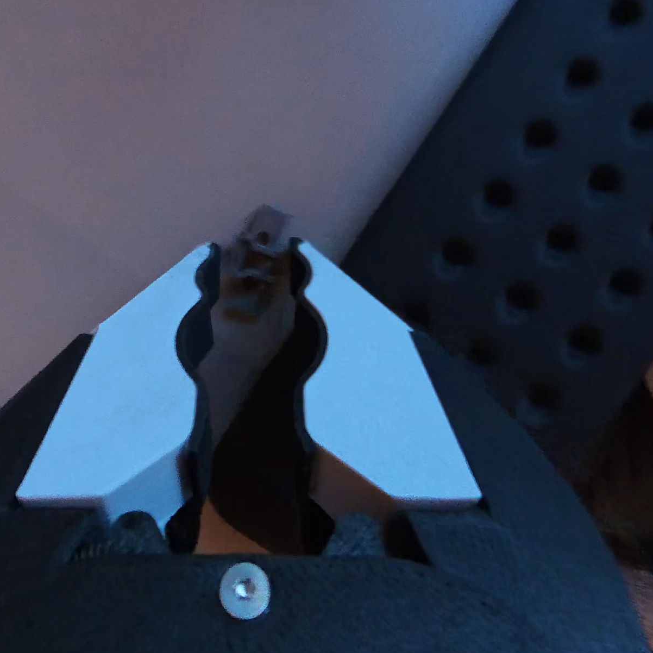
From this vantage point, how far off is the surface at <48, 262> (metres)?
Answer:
Somewhere near 0.142 m.
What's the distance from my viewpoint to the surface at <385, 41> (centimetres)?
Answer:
It's 14.8 cm away.
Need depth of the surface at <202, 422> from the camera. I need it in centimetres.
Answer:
The camera is 7.5 cm from the surface at <202, 422>.
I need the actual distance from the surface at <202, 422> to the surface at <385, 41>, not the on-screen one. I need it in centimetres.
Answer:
I get 14.3 cm.
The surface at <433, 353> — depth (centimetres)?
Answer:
About 9.4 cm.
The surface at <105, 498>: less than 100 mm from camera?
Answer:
Yes.
